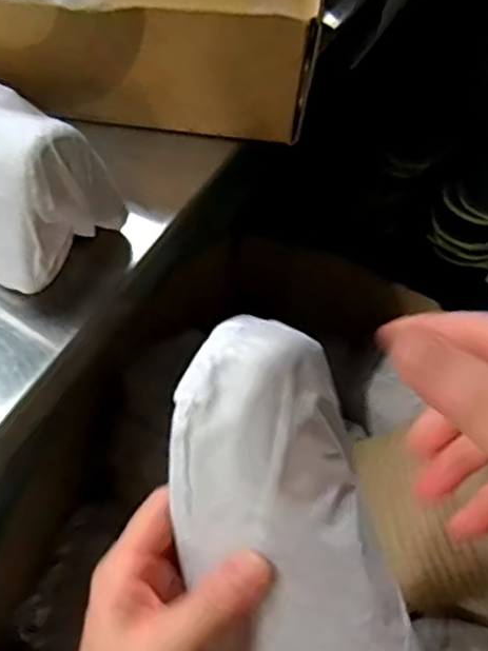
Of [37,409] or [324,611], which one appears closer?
[324,611]

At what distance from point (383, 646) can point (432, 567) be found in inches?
10.31

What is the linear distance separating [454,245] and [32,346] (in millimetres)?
494

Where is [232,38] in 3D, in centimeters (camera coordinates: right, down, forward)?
(-0.7, -17.1, 39.5)

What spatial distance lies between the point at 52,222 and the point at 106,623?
7.60 inches

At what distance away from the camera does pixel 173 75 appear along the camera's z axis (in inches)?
16.75

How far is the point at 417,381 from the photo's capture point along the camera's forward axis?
0.219 metres

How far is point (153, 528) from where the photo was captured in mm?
311

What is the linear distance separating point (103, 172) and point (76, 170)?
23mm

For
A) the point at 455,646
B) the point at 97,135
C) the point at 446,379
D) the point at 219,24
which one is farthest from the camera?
the point at 455,646

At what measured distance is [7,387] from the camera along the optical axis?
14.85 inches

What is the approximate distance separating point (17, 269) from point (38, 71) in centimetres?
15.4

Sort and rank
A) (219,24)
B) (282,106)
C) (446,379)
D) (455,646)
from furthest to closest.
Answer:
1. (455,646)
2. (282,106)
3. (219,24)
4. (446,379)

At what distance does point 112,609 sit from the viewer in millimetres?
296

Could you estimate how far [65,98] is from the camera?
1.487 feet

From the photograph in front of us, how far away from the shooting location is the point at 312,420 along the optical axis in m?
0.311

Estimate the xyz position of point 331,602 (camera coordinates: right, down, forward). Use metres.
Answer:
(0.037, 0.119, 0.302)

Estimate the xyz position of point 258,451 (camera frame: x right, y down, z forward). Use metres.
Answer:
(0.006, 0.054, 0.298)

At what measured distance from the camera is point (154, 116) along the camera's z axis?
0.455m

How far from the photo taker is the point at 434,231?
722 millimetres

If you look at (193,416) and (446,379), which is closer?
(446,379)

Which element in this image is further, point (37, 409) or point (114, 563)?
point (37, 409)
